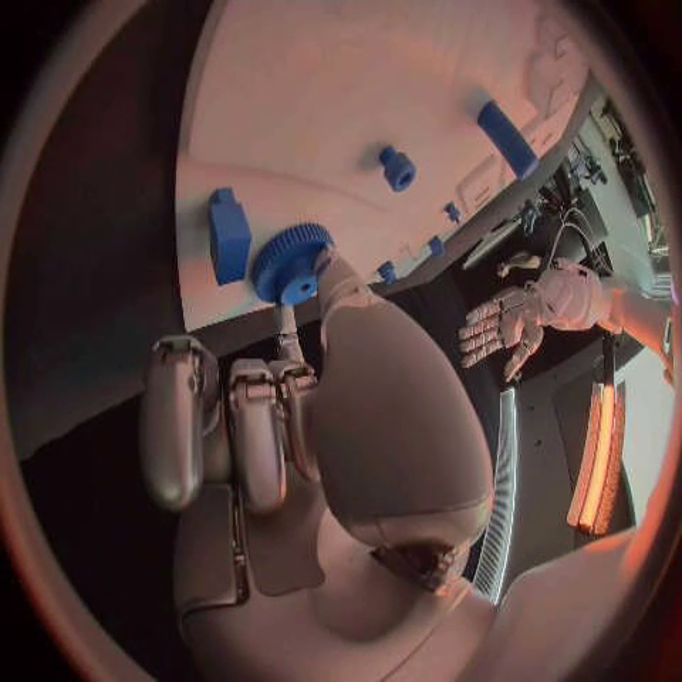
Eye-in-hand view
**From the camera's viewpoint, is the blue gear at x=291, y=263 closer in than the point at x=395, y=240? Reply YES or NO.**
YES.

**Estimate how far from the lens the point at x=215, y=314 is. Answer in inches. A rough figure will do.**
Roughly 5 inches.

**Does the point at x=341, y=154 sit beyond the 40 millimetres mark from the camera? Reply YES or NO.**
YES.

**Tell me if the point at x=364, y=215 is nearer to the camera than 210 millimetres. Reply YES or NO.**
YES.

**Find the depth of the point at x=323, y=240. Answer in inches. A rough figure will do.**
Roughly 4 inches.

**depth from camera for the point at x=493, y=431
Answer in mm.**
Roughly 1589 millimetres.

